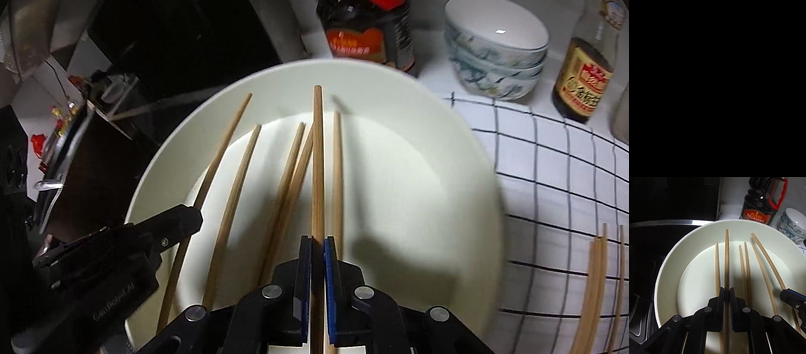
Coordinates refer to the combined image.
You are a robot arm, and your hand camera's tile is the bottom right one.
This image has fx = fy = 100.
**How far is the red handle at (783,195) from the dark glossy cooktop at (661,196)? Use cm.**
33

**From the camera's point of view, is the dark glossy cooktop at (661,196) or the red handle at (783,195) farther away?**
dark glossy cooktop

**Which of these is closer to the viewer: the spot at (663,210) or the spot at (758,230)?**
spot at (758,230)

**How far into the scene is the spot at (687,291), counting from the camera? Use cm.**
17

